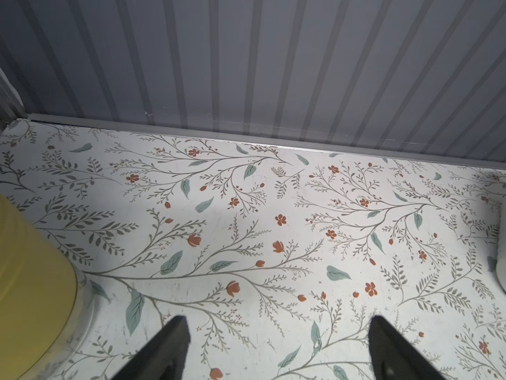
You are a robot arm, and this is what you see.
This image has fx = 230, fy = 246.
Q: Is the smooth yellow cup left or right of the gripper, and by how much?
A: left by 15.1 centimetres
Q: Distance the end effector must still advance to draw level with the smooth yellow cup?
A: approximately 3.5 centimetres
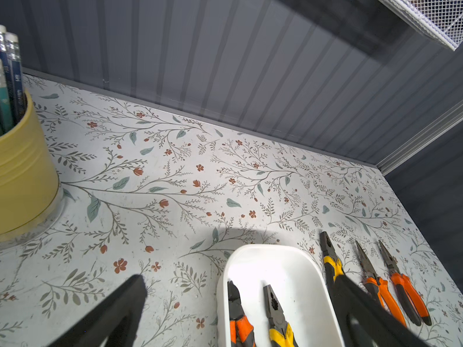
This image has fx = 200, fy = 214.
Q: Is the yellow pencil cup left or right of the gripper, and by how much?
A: left by 20.4 centimetres
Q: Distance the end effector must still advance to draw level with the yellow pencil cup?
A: approximately 8.9 centimetres
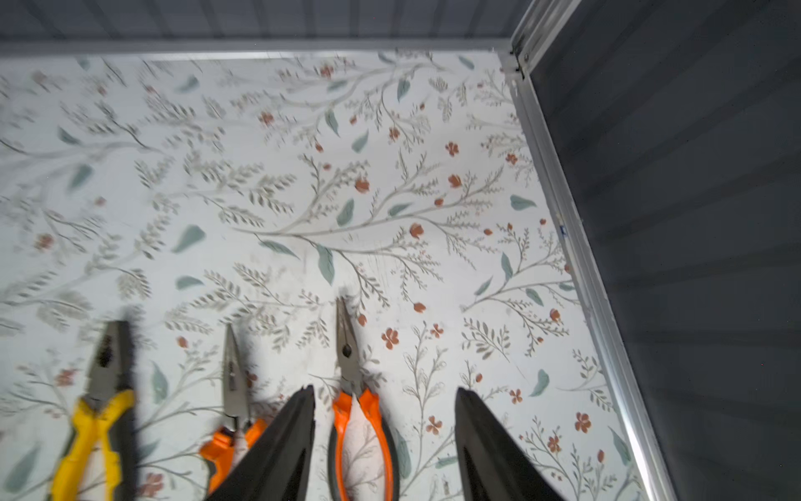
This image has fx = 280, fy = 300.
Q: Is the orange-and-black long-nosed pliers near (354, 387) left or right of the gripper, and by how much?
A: left by 3.0 centimetres
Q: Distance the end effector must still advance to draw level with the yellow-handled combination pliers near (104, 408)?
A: approximately 7.1 centimetres
